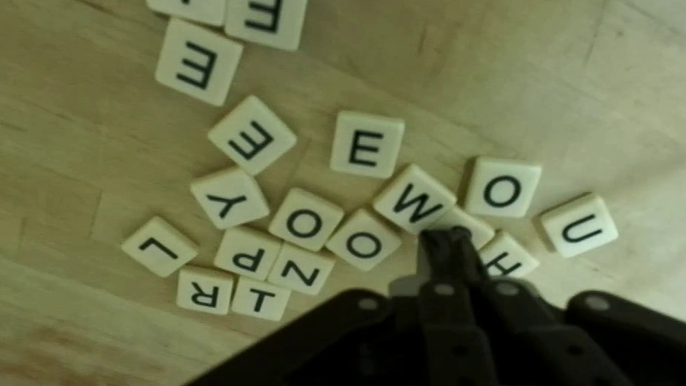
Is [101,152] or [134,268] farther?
[134,268]

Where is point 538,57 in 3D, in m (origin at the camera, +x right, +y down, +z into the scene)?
(0.050, -0.035, 0.141)

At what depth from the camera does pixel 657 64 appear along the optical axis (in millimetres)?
142

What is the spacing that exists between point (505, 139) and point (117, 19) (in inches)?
4.27

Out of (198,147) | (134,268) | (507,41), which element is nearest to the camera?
(507,41)

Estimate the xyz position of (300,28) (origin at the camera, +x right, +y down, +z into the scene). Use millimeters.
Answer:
(-11, -41, 137)

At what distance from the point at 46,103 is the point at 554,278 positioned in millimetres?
169

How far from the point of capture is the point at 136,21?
0.139 metres

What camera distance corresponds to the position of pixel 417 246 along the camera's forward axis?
180 millimetres

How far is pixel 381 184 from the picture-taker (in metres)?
0.165

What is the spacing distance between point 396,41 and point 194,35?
51 millimetres

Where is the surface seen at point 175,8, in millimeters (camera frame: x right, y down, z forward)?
(-40, -44, 132)

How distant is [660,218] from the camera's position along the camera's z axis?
0.170 meters

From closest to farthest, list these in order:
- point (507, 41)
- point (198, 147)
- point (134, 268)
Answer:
point (507, 41) < point (198, 147) < point (134, 268)

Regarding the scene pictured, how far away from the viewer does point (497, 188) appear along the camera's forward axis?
0.160m

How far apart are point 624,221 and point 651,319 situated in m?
0.066

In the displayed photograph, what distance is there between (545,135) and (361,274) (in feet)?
0.248

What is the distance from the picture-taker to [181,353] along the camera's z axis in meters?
0.217

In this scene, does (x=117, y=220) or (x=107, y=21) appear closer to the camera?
(x=107, y=21)

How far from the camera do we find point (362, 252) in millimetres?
177

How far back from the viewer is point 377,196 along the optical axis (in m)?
0.166

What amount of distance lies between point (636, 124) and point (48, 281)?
20.0cm

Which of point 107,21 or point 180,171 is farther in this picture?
point 180,171
